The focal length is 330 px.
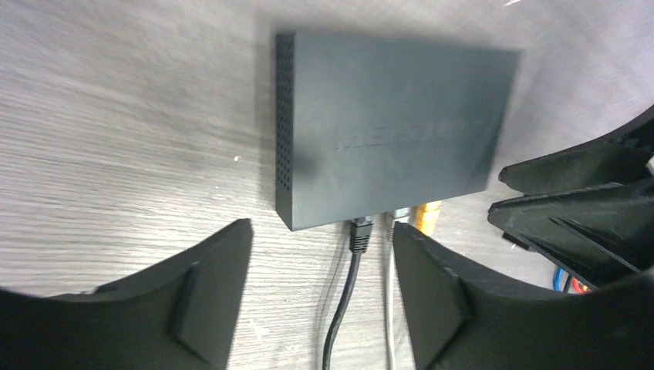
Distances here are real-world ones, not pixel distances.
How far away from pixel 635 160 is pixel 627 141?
15mm

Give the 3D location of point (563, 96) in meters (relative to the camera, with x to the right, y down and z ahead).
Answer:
(0.214, -0.081, 0.299)

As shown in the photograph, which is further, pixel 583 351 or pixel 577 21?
pixel 577 21

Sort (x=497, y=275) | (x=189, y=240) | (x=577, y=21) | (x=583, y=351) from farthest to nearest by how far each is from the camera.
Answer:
1. (x=577, y=21)
2. (x=189, y=240)
3. (x=497, y=275)
4. (x=583, y=351)

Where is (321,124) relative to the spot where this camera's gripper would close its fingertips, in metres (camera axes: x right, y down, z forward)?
(0.001, -0.049, 0.018)

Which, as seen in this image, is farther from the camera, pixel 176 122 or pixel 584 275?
pixel 584 275

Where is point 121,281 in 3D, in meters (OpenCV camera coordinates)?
(-0.049, 0.023, 0.079)

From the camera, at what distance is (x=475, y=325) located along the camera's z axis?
2.66 inches

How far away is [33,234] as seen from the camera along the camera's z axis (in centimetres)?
14.8

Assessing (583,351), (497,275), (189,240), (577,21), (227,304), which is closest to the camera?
(583,351)

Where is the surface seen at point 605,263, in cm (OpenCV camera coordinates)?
(16.2, 4.5, 19.1)

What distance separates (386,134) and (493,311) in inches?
5.42

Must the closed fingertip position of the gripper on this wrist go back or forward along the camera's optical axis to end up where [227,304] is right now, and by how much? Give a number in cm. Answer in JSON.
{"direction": "back", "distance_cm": 3.6}

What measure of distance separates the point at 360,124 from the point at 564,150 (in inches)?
6.93

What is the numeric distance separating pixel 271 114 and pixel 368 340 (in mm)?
222

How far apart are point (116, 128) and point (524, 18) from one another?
27.2 cm

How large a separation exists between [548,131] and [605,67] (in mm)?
85

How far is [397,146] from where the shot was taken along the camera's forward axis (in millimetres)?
195

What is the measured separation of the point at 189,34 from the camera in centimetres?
14.7

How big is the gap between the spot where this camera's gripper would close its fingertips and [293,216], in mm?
33

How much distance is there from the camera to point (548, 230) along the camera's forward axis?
7.97 inches

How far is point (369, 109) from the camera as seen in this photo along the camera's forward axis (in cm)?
17.5

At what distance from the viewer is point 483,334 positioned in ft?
0.209

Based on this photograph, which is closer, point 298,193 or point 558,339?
point 558,339

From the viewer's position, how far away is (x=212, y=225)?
18.6 centimetres

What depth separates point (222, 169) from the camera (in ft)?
0.582

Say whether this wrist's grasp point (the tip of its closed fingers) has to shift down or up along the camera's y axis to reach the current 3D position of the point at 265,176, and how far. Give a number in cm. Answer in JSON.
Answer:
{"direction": "up", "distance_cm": 2.4}
